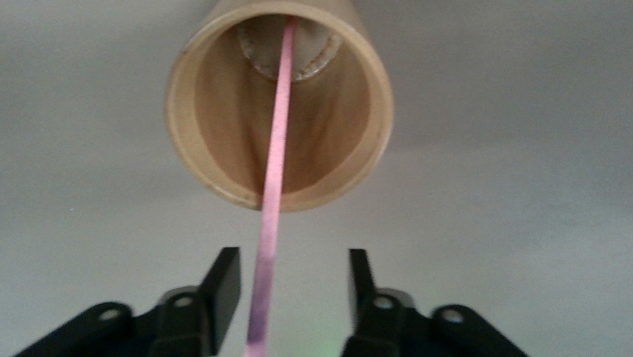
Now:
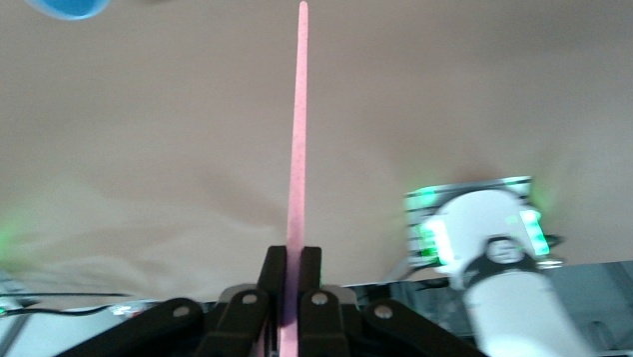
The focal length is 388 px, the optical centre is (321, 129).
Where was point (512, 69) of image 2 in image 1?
[404, 248]
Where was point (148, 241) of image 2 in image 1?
out of view
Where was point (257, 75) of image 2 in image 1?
[29, 258]
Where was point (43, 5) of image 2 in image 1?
out of view
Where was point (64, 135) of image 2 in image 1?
out of view
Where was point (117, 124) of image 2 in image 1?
out of view
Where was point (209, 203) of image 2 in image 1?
out of view
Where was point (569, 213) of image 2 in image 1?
out of view
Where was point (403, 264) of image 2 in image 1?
out of view
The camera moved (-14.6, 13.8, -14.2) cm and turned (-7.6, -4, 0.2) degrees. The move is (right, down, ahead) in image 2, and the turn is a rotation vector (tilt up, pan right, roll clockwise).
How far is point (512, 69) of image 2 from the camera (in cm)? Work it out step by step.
Match in image 1: (404, 248)
Lens distortion: small
With the camera's turn undone = (404, 248) rotated by (7.6, 4, -0.2) degrees = (430, 195)
Shift in y = 195 - 69 = 126 px
Pixels from centre = 195 - 129 = 66 px
Depth = (focal length * move down - pixels from centre * move ahead) / shift = (388 * 13.8 - 66 * (-14.2)) / 126 = (5354.4 - (-937.2)) / 126 = 6291.6 / 126 = 49.9 cm
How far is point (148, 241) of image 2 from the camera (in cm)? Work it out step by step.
Match in image 1: out of view, so can't triangulate
Depth by eye: about 72.4 cm
